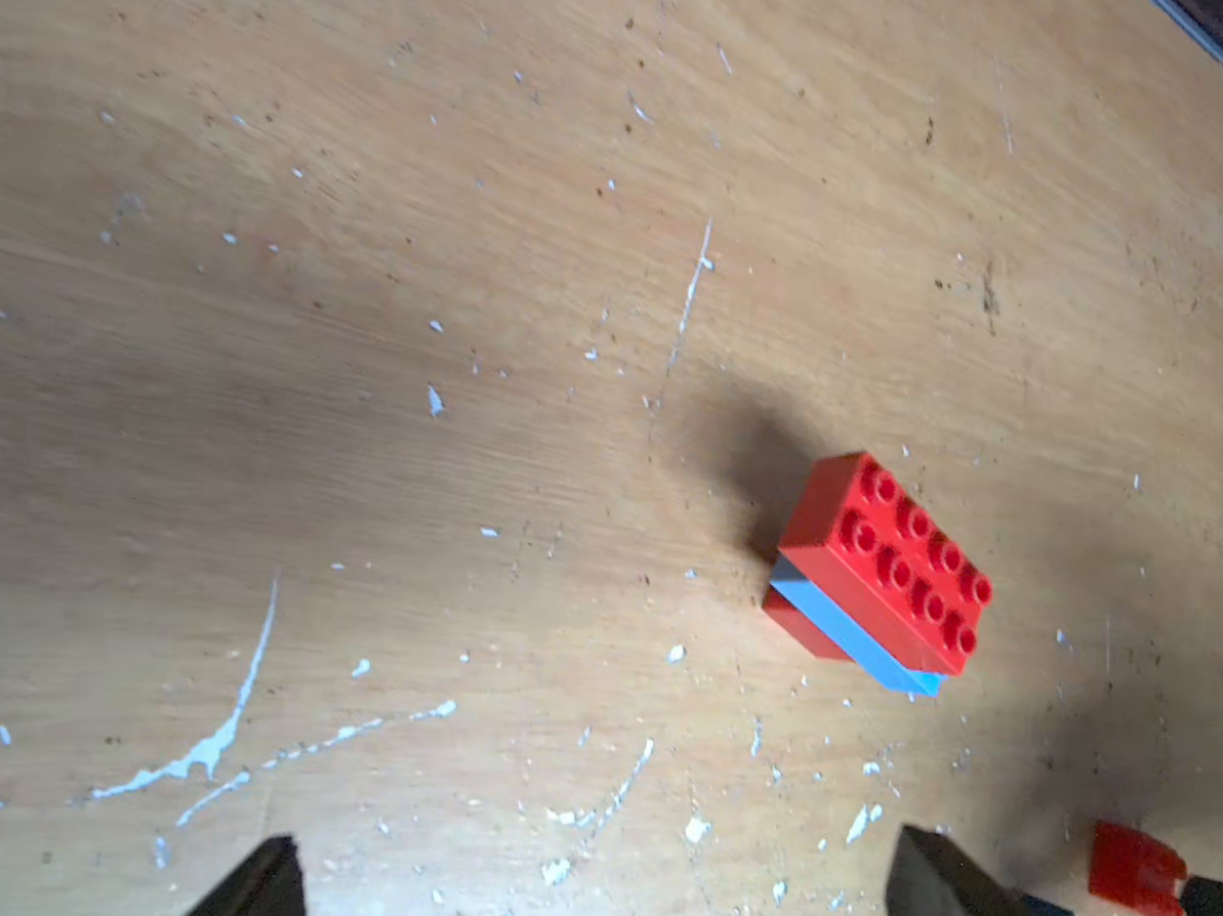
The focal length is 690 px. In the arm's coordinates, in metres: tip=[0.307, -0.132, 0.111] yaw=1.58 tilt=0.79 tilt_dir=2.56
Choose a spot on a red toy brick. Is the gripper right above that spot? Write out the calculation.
Red toy brick: pixel (868, 548)
Where the gripper would land: (393, 736)
Gap right in the image: about 0.112 m
Gap up in the image: about 0.047 m
Image right, in the arm's axes = (cos(yaw), sin(yaw)) = (cos(1.58), sin(1.58)) = (-0.009, 1.000)
Image up, in the arm's axes = (-sin(yaw), cos(yaw)) = (-1.000, -0.009)
Move = gap right * image right + gap up * image up = 0.112 * (-0.009, 1.000) + 0.047 * (-1.000, -0.009) = (-0.048, 0.112) m
Goal = tip + move = (0.307, -0.132) + (-0.048, 0.112) = (0.259, -0.020) m
Distance to move = sqrt((-0.048)^2 + 0.112^2) = 0.122 m
Lined up (within 0.02 m)? 0.122 >= 0.02, so no
